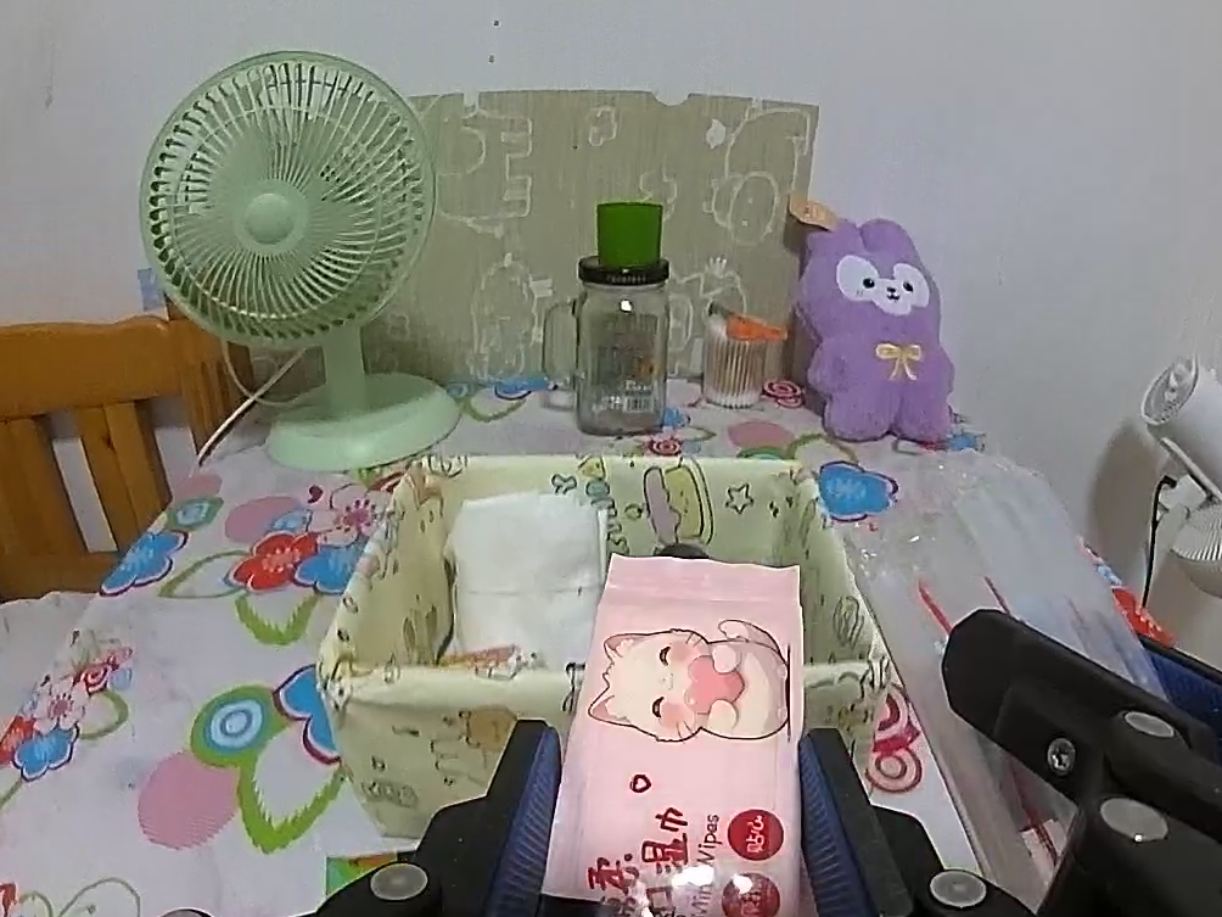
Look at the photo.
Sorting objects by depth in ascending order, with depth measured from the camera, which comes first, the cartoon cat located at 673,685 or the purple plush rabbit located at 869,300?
The cartoon cat
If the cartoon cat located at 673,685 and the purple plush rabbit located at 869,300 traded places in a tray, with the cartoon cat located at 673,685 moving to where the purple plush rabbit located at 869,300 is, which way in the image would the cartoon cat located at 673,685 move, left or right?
Right
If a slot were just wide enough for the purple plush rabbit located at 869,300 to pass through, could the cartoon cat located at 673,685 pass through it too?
Yes
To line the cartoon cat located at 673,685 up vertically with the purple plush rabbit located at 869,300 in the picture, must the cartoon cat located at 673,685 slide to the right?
Yes
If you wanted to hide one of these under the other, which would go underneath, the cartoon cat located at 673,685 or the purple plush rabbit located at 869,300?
The cartoon cat
